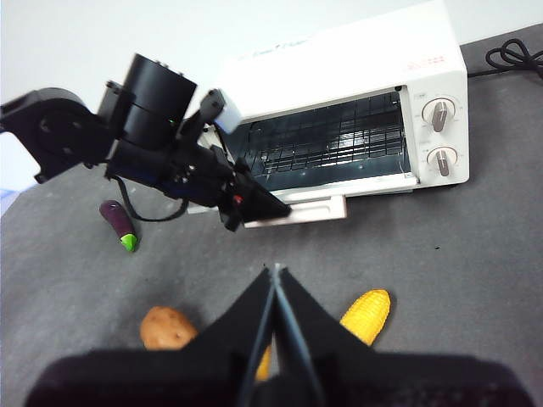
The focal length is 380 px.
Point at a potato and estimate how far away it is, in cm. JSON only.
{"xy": [167, 327], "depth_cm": 50.0}
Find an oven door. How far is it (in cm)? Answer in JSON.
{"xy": [297, 208], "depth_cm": 52.7}
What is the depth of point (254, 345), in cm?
8.2
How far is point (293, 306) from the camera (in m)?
0.099
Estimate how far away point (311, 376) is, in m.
0.074
